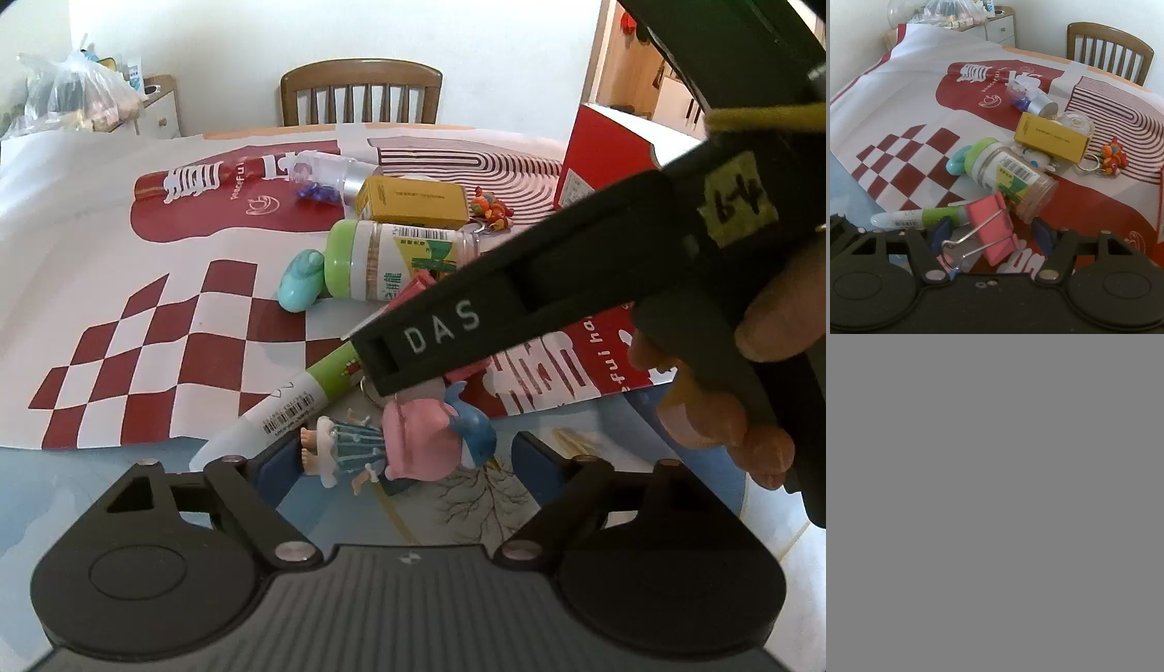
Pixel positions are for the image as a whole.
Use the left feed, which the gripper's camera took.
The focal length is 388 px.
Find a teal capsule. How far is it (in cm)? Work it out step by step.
Pixel: (300, 280)
Edge pixels: (280, 305), (324, 261)
Apparent size = √((324 − 280)² + (305 − 261)²) = 62 px
Real size ≈ 3.4 cm
Distance = focal length × real size / apparent size = 388 × 3.4 / 62 = 21.3 cm
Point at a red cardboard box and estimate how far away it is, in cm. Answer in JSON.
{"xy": [605, 154], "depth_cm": 25.0}
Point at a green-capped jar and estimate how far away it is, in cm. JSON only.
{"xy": [391, 258], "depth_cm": 19.4}
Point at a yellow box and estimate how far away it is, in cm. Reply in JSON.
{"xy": [413, 202], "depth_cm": 23.9}
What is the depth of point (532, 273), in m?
0.07
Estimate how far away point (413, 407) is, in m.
0.14
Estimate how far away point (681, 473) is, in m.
0.08
